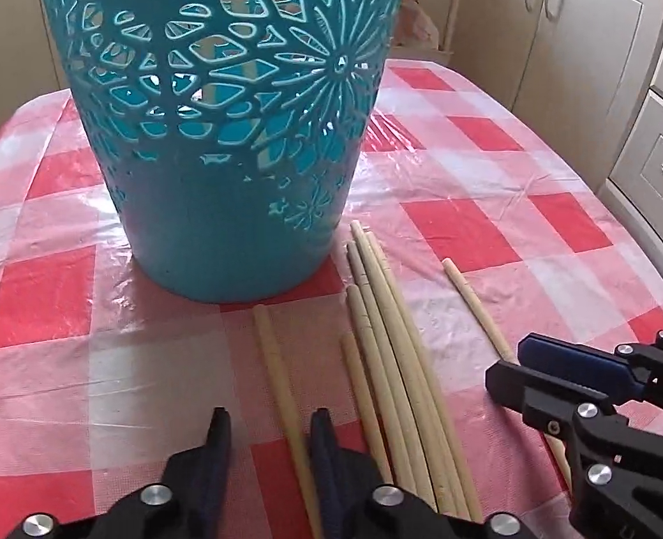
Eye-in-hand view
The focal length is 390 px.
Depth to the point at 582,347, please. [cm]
Its depth is about 13.3 cm.
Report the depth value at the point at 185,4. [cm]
About 6.6 cm.
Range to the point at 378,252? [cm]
I'd estimate 18.7 cm.
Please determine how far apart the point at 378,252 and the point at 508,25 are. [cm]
Roughly 97.5 cm in a straight line.
